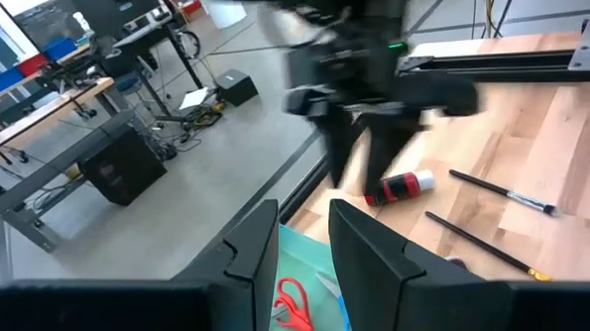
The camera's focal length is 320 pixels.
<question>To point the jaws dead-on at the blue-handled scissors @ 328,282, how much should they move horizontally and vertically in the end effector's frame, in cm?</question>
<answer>Right: 5.7 centimetres, down: 23.6 centimetres</answer>
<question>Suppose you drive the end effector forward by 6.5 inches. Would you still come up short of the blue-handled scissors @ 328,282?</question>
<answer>Yes</answer>
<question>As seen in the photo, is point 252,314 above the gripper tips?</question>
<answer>No</answer>
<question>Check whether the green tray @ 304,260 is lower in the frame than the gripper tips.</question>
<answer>Yes</answer>
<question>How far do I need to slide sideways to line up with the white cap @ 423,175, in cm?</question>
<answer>Right: 19.9 centimetres</answer>
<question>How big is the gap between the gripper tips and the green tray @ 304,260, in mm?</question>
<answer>369 millimetres</answer>
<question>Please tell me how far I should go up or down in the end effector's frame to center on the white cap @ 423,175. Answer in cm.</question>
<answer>Down: 12.6 centimetres</answer>
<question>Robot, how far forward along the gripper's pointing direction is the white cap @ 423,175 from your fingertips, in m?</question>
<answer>0.321 metres</answer>
